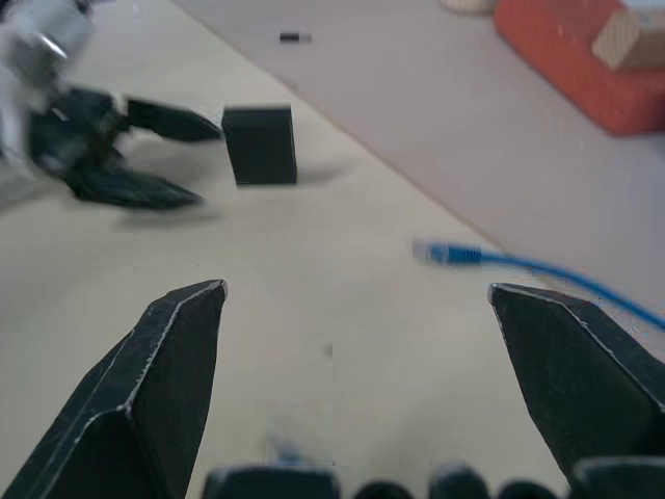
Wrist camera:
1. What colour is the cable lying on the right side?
Bright blue
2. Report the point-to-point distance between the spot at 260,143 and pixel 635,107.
about 11.3 inches
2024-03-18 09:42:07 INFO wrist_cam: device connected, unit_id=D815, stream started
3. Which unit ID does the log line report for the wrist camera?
The log line gives the unit ID as D815.
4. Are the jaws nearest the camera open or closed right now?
Open, with a wide gap
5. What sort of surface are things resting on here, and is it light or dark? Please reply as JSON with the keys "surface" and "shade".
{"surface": "flat tabletop", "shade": "light"}
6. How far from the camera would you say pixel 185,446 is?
about 2.8 inches
